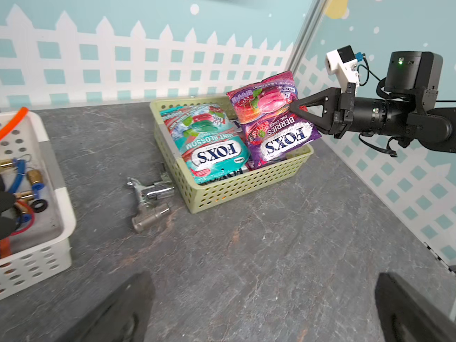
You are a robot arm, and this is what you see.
- the basket at (240, 188) left/right of gripper: left
- forward distance from the jaw tips along the gripper's axis to the basket at (240, 188) (cm): 30.6
